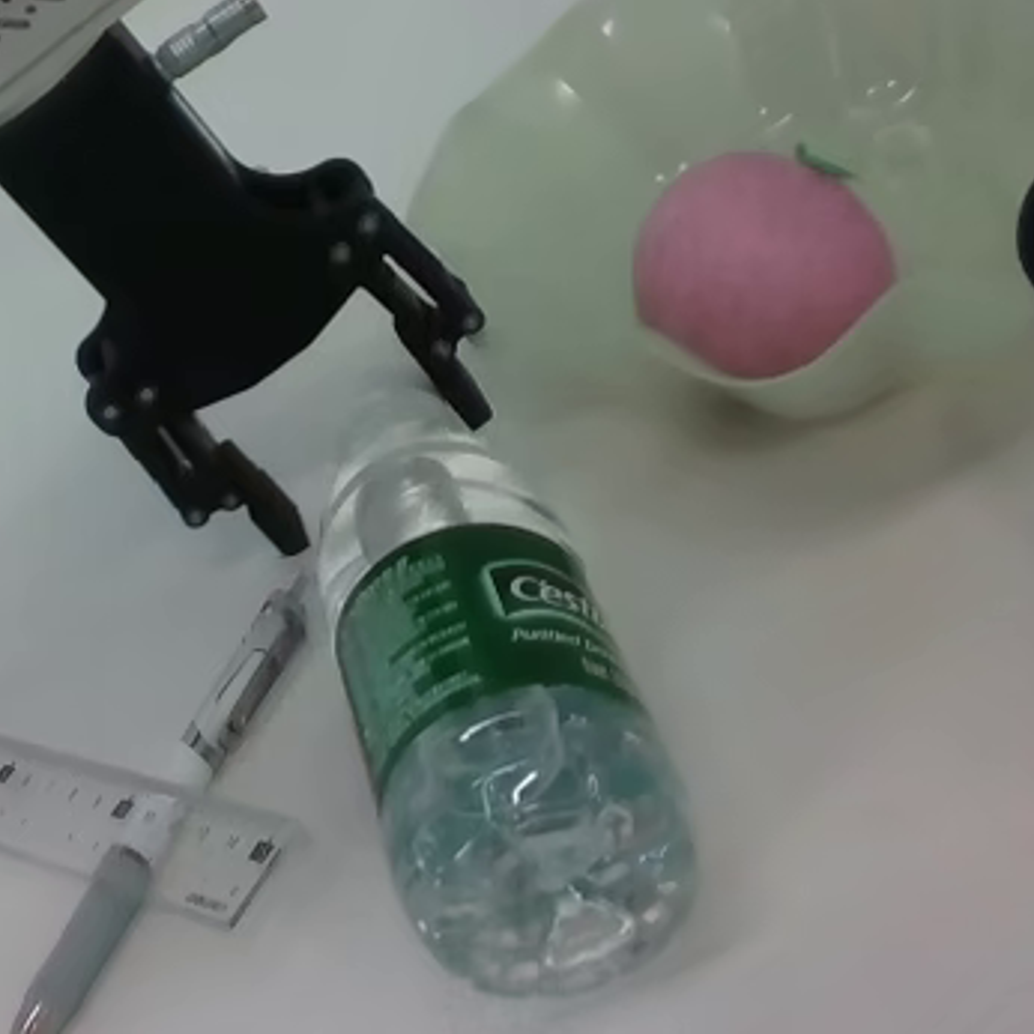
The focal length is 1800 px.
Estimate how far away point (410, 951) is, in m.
0.384
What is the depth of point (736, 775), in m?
0.385
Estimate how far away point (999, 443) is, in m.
0.429
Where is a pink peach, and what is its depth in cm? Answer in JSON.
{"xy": [748, 261], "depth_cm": 43.8}
